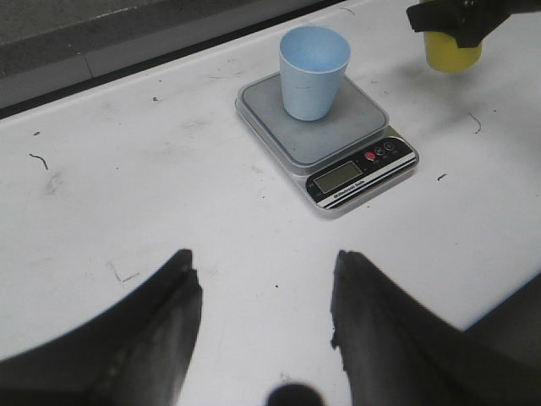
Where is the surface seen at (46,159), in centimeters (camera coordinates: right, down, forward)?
(-26.2, -2.9, 48.6)

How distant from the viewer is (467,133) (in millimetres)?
533

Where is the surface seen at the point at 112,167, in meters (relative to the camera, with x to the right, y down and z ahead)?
(-0.183, -0.019, 0.482)

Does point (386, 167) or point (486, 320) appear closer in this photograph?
point (486, 320)

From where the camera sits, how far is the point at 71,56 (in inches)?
20.11

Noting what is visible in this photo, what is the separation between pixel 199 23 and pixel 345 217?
1.117 ft

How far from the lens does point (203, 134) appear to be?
51.8 cm

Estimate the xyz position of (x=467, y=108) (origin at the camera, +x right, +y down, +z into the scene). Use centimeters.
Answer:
(26.2, -10.1, 55.9)

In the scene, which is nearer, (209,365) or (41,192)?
(209,365)

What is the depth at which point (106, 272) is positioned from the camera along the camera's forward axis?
0.409 meters

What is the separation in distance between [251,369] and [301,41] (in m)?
0.333

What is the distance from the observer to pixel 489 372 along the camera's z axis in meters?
0.066

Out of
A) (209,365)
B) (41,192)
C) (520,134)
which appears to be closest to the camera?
(209,365)

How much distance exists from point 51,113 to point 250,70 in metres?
0.266

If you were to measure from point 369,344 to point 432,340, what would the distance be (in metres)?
0.021

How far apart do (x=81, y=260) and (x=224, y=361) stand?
17.5 centimetres

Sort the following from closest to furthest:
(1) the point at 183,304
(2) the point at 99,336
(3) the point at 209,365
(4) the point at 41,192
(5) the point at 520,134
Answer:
(2) the point at 99,336
(1) the point at 183,304
(3) the point at 209,365
(4) the point at 41,192
(5) the point at 520,134

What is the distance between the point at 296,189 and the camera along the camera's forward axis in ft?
1.553

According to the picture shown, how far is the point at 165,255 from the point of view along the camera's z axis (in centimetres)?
42.3

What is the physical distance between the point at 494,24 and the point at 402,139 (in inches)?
5.89

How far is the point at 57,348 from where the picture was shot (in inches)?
2.75

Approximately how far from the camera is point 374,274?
102mm

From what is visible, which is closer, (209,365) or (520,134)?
(209,365)
